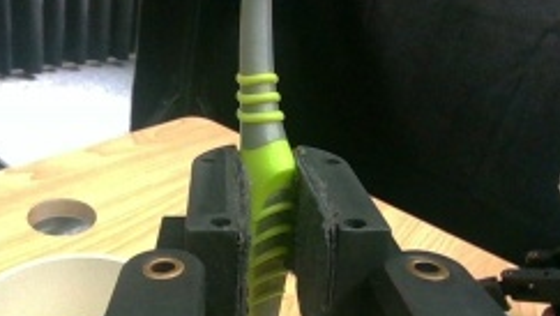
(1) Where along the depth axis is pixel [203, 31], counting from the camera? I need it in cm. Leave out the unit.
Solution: 129.1
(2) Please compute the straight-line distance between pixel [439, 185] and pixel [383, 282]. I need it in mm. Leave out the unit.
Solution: 1198
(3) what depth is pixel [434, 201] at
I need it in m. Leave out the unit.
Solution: 1.232
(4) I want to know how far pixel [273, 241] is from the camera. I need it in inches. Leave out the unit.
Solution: 4.0
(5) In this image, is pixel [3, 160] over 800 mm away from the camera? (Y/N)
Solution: Y
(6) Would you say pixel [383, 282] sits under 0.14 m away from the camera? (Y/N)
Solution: Y
